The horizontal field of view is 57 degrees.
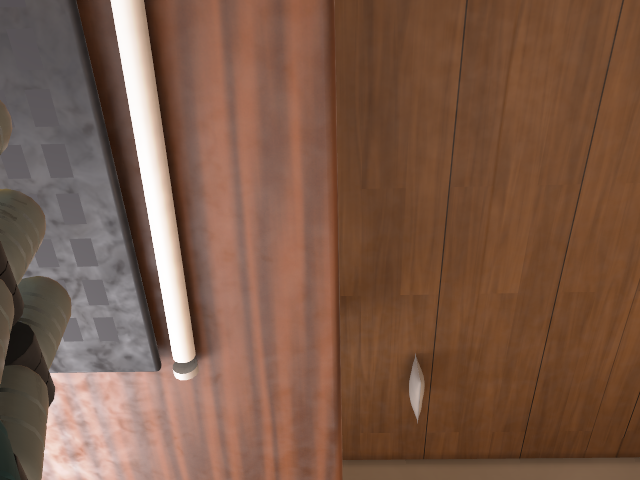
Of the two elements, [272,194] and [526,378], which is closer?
[272,194]

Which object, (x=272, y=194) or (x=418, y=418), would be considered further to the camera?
(x=418, y=418)

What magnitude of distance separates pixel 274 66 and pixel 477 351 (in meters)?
1.474

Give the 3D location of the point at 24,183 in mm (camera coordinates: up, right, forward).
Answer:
(74, -387, 774)

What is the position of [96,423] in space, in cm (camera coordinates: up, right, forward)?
(-32.8, -40.0, 105.8)

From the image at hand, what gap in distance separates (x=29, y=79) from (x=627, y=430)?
2.226 metres

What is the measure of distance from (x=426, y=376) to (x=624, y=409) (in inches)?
28.55

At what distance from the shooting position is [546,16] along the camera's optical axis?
1.389 metres

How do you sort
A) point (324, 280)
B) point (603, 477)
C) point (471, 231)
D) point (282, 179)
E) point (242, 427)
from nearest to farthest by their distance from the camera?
1. point (282, 179)
2. point (324, 280)
3. point (242, 427)
4. point (471, 231)
5. point (603, 477)

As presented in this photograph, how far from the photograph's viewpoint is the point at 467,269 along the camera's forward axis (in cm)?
177.3

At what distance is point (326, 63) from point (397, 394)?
5.116 ft

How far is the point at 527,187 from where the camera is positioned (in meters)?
1.626

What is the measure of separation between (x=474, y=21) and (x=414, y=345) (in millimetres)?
1018

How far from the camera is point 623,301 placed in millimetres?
1829

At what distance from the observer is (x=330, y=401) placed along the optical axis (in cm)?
102.0

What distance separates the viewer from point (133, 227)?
0.840m

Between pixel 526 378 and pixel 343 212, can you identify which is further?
pixel 526 378

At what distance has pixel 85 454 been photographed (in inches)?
43.45

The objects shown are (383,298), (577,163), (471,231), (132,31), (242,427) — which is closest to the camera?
(132,31)

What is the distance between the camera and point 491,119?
5.000 feet

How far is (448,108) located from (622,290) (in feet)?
2.712

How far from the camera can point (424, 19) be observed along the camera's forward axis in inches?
54.96

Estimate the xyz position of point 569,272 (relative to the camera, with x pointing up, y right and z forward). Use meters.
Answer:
(-0.098, 0.749, 1.774)
